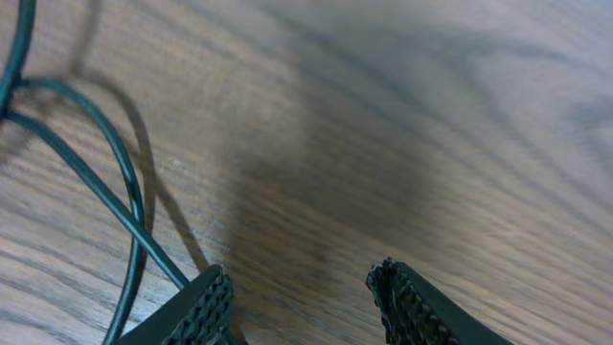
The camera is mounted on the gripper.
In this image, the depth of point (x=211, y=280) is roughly 3.4 inches.
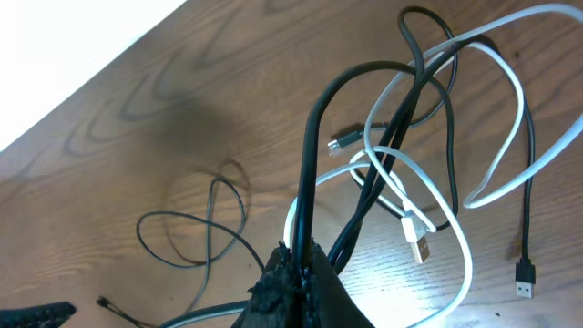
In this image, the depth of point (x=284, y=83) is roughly 15.6 inches.
